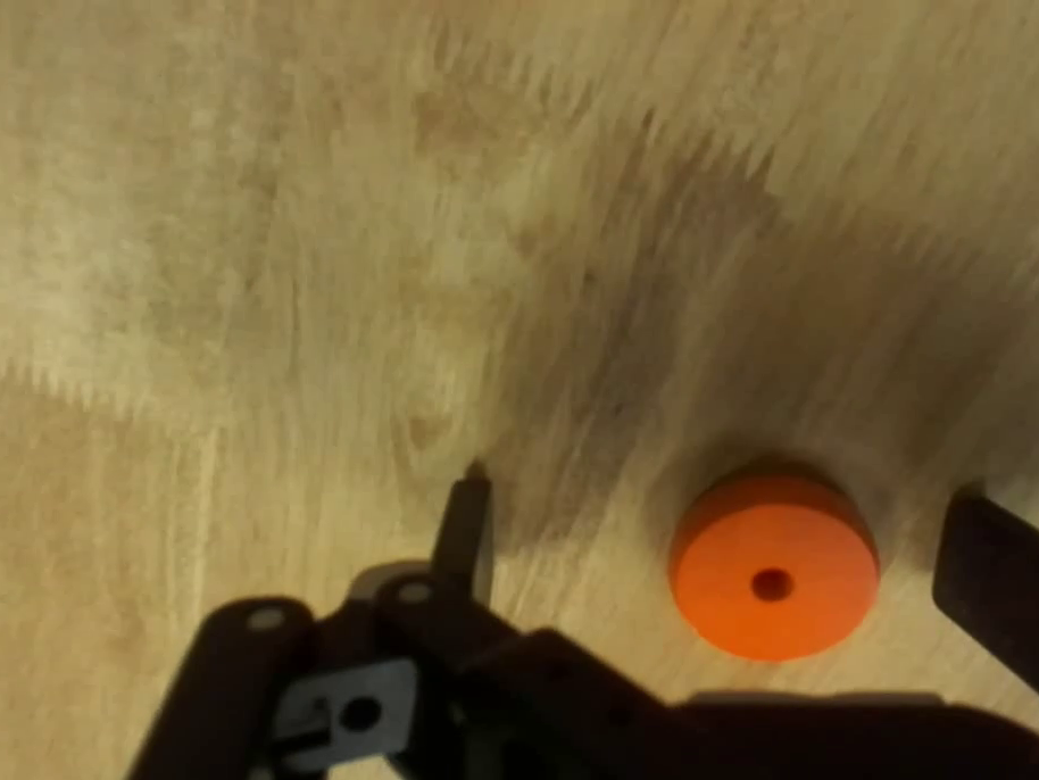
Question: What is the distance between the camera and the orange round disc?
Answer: 14.7 centimeters

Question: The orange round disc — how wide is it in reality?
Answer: 3.6 centimeters

